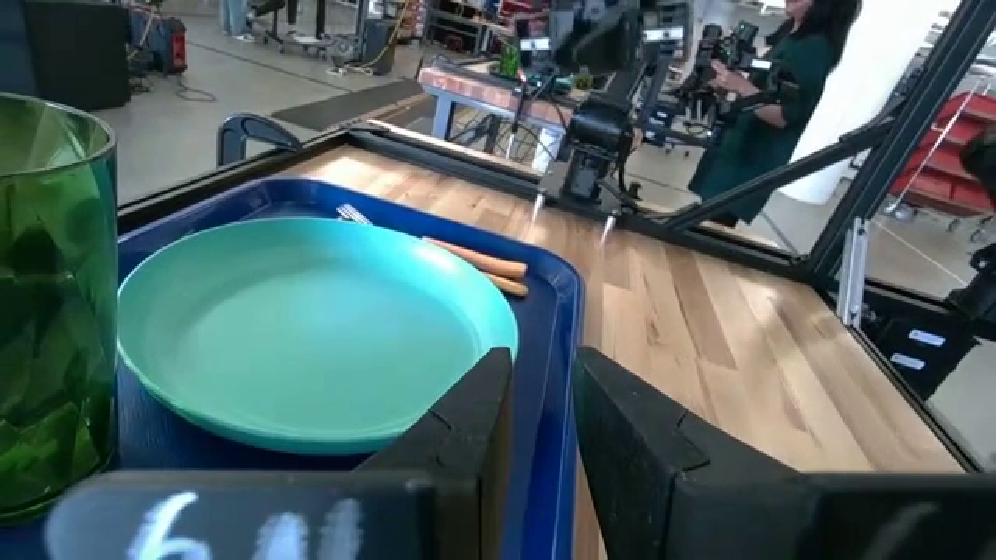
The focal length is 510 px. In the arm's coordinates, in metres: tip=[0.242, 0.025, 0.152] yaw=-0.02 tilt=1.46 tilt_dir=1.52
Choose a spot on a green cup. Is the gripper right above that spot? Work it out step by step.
Green cup: pixel (56, 142)
Going straight down, the gripper lands: below the image
Error right in the image ≈ -0.188 m
Error up in the image ≈ 0.111 m
Image right, in the arm's axes = (cos(yaw), sin(yaw)) = (cos(-0.02), sin(-0.02)) = (1.000, -0.020)
Image up, in the arm's axes = (-sin(yaw), cos(yaw)) = (0.020, 1.000)
Move = error right * image right + error up * image up = -0.188 * (1.000, -0.020) + 0.111 * (0.020, 1.000) = (-0.186, 0.115) m
New position = tip + move = (0.242, 0.025) + (-0.186, 0.115) = (0.056, 0.140) m
Length of the move = sqrt((-0.186)^2 + 0.115^2) = 0.219 m
Lined up (within 0.02 m)? 0.219 >= 0.02, so no
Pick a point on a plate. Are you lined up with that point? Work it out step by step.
Plate: pixel (305, 324)
Going straight down, the gripper lands: below the image
Error right in the image ≈ -0.119 m
Error up in the image ≈ 0.219 m
Image right, in the arm's axes = (cos(yaw), sin(yaw)) = (cos(-0.02), sin(-0.02)) = (1.000, -0.020)
Image up, in the arm's axes = (-sin(yaw), cos(yaw)) = (0.020, 1.000)
Move = error right * image right + error up * image up = -0.119 * (1.000, -0.020) + 0.219 * (0.020, 1.000) = (-0.115, 0.221) m
New position = tip + move = (0.242, 0.025) + (-0.115, 0.221) = (0.127, 0.246) m
Length of the move = sqrt((-0.115)^2 + 0.221^2) = 0.249 m
Lined up (within 0.02 m)? 0.249 >= 0.02, so no
